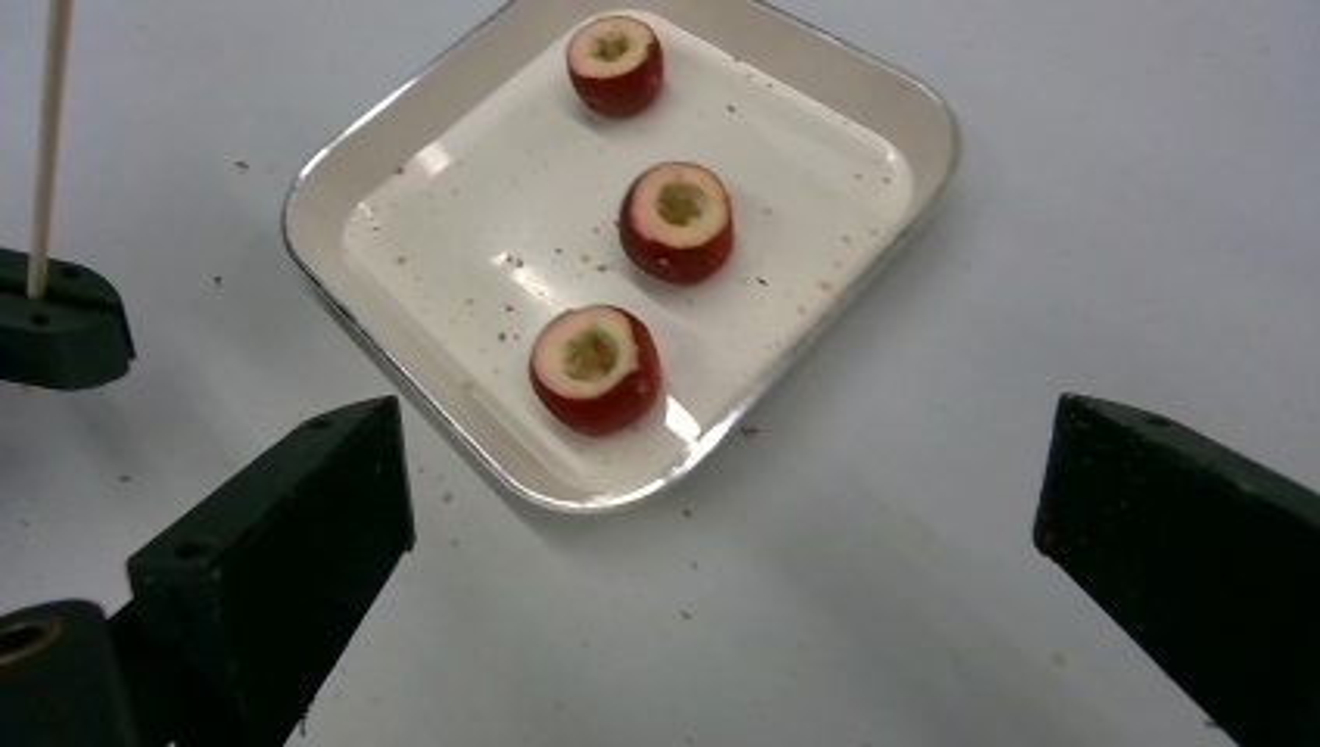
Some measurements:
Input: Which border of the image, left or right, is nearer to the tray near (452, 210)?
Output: left
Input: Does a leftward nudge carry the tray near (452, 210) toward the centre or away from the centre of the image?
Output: away from the centre
